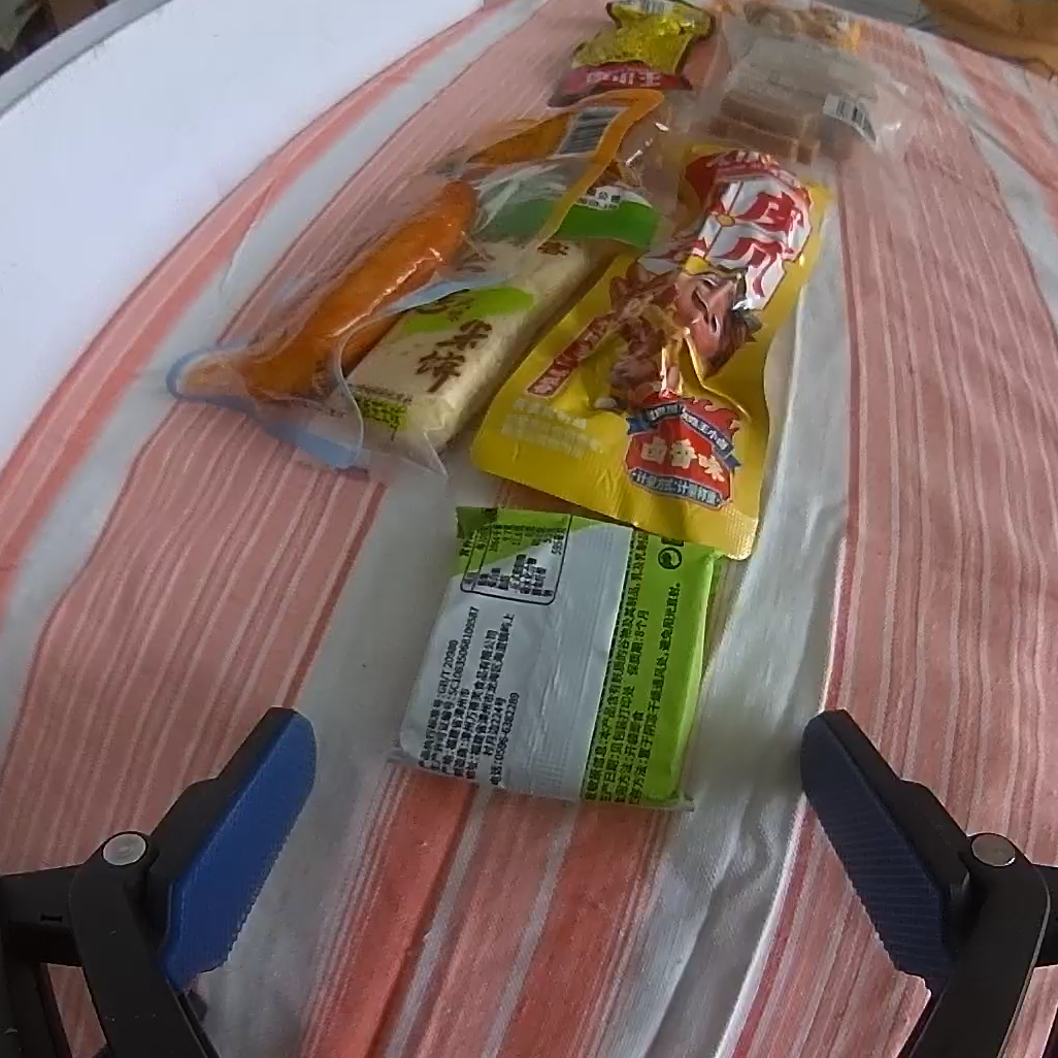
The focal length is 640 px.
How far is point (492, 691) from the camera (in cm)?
11.2
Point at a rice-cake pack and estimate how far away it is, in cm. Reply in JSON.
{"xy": [458, 341], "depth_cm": 14.7}
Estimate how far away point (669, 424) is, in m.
0.136
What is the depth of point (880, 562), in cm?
13.1
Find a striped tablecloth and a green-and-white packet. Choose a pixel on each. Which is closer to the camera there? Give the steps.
Striped tablecloth: at (1025, 495), depth ≈ 13.6 cm
Green-and-white packet: at (562, 660), depth ≈ 11.3 cm
Comparison: 11.3 < 13.6
Answer: green-and-white packet
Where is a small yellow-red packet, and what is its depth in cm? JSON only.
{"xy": [635, 52], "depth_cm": 24.5}
